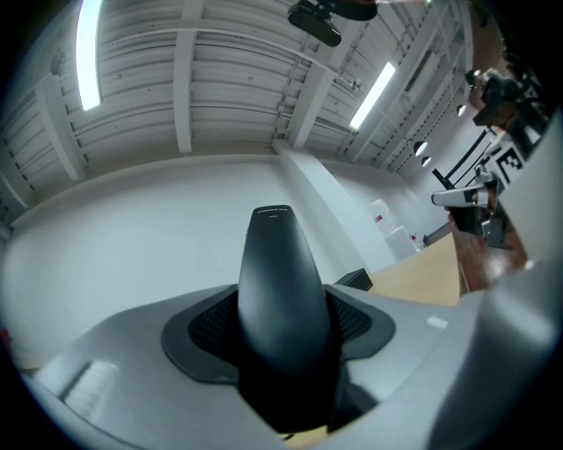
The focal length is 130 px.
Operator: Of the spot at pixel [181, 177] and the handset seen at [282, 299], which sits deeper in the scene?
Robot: spot at pixel [181, 177]
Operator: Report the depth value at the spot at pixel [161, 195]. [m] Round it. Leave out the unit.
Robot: 1.0
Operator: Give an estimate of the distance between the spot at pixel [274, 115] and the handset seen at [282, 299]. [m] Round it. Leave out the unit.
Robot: 2.1
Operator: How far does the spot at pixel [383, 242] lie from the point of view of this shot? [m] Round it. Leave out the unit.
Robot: 1.2
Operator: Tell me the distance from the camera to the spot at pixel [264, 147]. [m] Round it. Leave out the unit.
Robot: 1.8
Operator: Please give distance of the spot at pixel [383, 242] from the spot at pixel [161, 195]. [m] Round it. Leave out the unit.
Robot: 2.3
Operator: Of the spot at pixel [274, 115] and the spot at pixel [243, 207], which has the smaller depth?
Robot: spot at pixel [243, 207]
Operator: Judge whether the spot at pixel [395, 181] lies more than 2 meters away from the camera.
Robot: yes
